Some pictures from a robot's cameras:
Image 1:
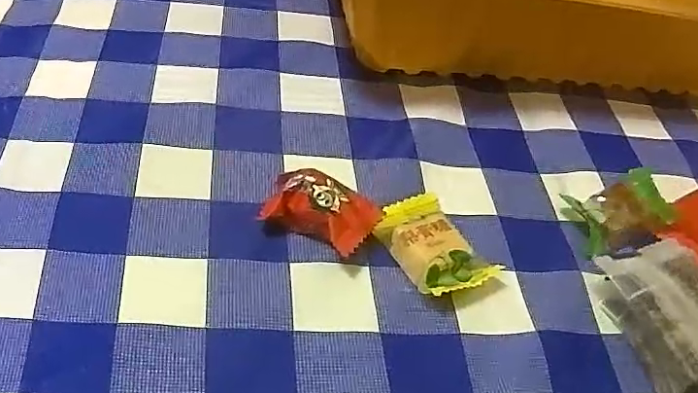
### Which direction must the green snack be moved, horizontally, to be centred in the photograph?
Left

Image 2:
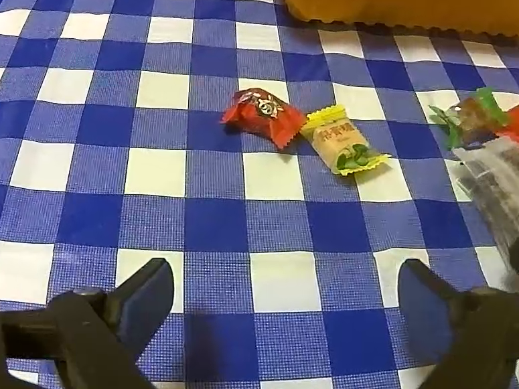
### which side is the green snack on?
Right

